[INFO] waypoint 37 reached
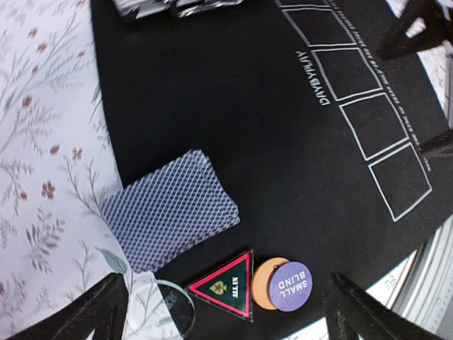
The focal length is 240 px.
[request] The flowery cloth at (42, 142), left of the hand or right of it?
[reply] left
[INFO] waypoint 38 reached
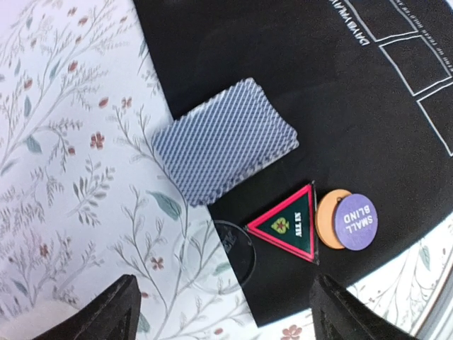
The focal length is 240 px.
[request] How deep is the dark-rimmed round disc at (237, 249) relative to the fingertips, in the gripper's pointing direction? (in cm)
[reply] 7.5
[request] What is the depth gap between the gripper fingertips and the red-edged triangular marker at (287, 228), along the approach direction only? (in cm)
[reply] 8.2
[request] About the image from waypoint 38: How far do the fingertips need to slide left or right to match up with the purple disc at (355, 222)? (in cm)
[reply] right: 10.6
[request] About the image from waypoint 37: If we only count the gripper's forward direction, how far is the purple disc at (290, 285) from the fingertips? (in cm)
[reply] 6.6
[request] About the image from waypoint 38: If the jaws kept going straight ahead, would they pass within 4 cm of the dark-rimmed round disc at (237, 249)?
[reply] no
